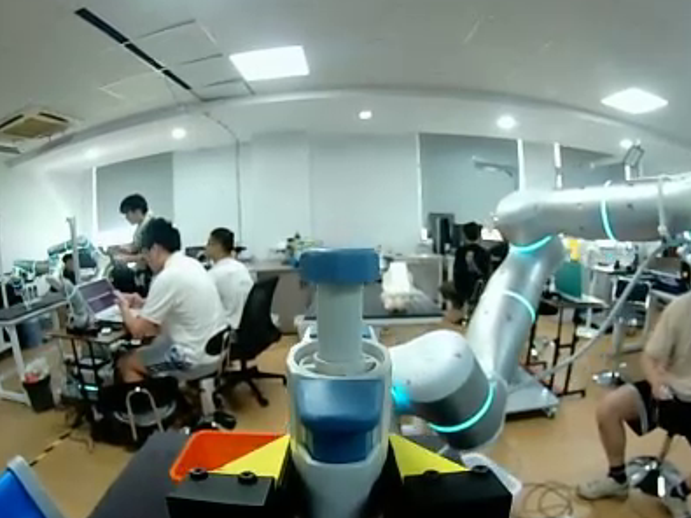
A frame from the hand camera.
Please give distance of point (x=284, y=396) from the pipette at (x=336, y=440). 2.689 m
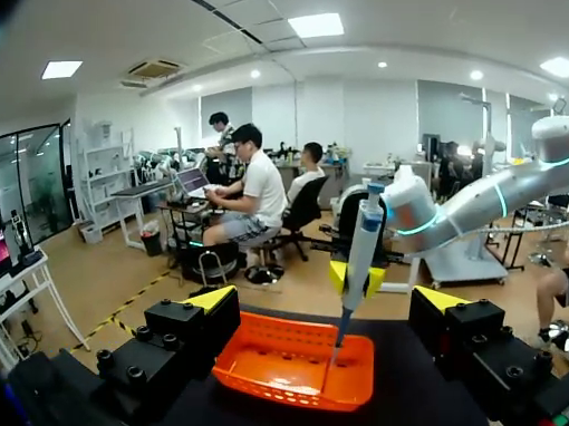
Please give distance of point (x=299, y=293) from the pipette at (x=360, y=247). 1.761 m
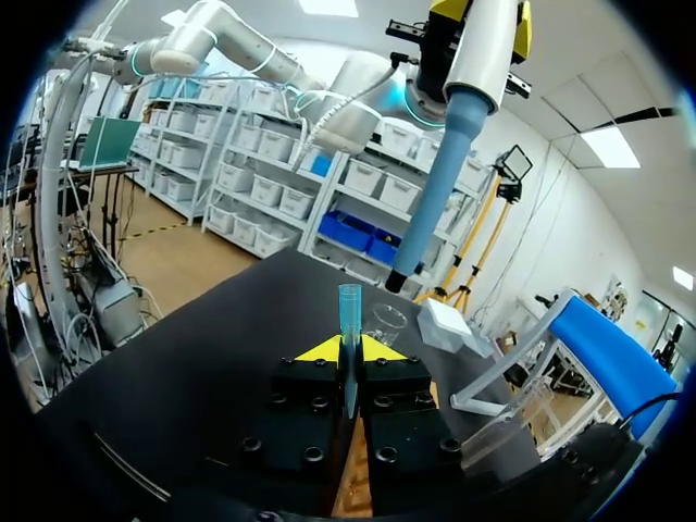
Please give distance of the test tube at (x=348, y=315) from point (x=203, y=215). 2.718 m
